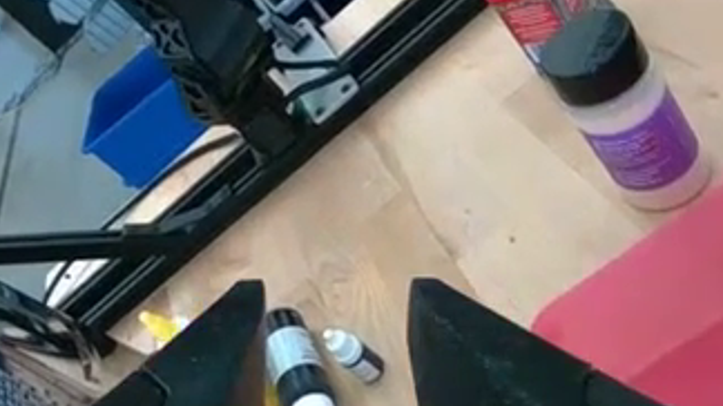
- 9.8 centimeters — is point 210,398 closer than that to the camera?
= Yes.
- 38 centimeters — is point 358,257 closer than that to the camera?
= No.
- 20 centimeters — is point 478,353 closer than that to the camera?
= Yes.
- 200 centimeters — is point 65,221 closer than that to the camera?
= No.
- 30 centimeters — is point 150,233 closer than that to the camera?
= No.
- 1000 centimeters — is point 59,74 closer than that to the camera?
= Yes.
